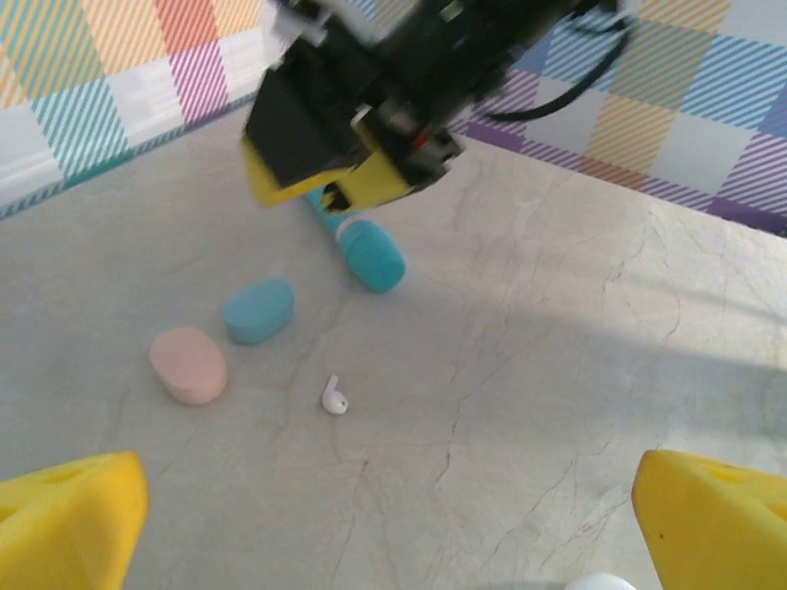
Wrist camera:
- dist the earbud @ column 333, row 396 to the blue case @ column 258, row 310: 9.1 centimeters
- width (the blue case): 5.7 centimeters
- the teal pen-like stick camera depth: 41.1 centimeters
